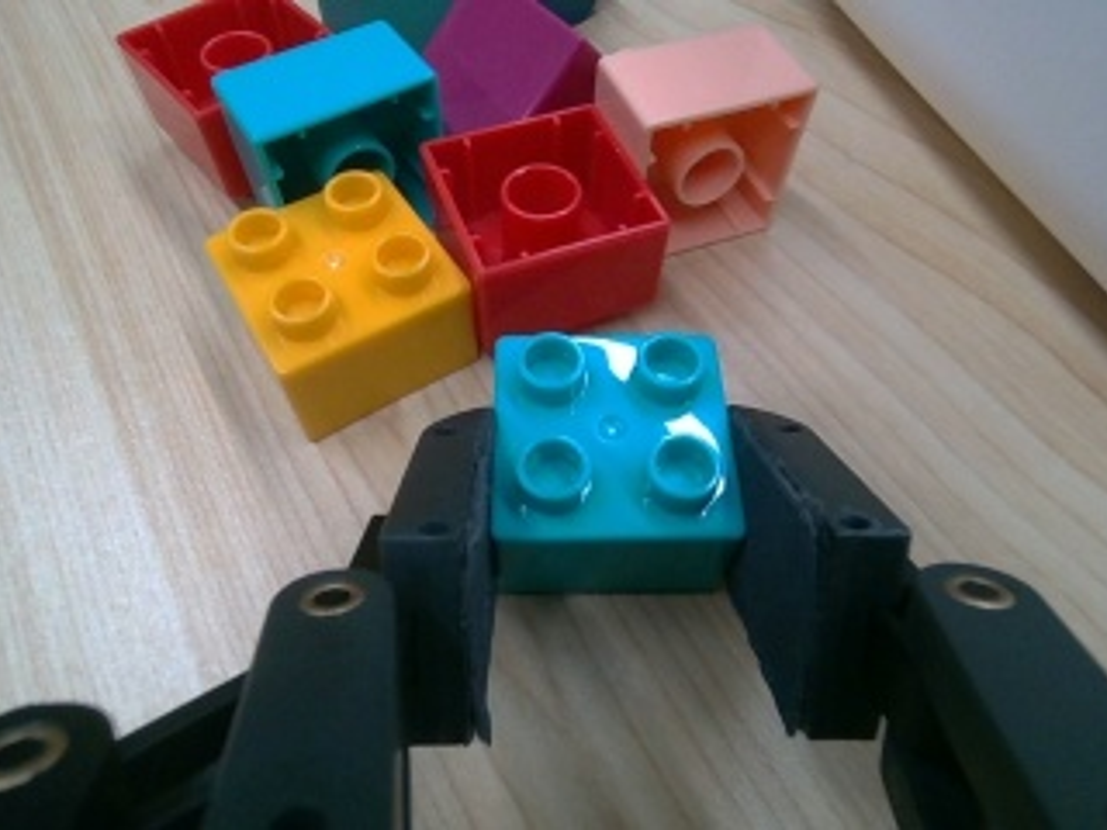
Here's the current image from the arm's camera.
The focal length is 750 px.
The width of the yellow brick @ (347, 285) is 0.030 m.
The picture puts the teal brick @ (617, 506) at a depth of 0.084 m.
